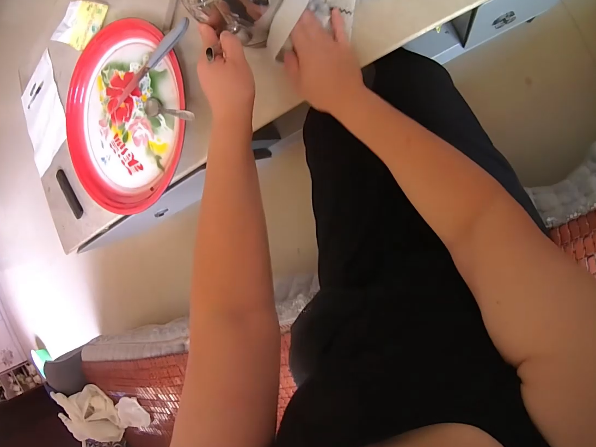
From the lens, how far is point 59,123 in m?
0.69

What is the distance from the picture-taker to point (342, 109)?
36.5cm

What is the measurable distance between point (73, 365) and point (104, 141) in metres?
1.06

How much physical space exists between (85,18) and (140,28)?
199 mm

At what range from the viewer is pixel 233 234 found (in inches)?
12.48

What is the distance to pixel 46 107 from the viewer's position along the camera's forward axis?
2.286 ft

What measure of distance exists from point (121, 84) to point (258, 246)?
484 mm

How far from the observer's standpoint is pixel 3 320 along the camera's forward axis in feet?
9.57

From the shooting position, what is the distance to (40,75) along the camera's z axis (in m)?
0.69

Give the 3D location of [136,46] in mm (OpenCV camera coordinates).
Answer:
(-313, -346, 537)

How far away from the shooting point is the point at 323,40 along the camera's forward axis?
36.8 cm

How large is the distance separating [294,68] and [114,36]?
1.316ft

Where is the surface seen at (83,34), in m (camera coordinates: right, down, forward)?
(-0.458, -0.404, 0.529)

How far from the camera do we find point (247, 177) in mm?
339

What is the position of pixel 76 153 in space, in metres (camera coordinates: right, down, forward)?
(-0.494, -0.149, 0.623)

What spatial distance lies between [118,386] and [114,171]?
2.686 ft

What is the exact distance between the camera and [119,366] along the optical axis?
3.148 feet
